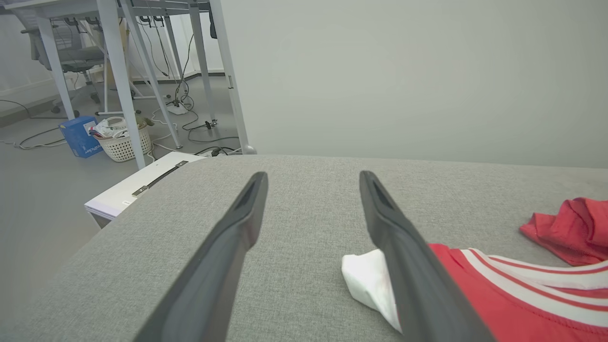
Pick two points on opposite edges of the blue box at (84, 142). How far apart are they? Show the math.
Real size ~ 21.0 cm
Edge pixels: (76, 118), (89, 156)
Size in the image = sqrt((89 - 76)**2 + (156 - 118)**2) = 40 px
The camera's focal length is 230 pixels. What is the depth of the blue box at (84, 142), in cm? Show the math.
Depth = focal length * real size / size in the image = 230 * 21.0 / 40 = 120.8 cm
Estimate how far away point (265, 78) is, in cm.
59.7
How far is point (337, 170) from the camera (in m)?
0.37
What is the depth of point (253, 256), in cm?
23.9
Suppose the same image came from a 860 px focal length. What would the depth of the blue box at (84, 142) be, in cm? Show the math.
Depth = focal length * real size / size in the image = 860 * 21.0 / 40 = 451.5 cm
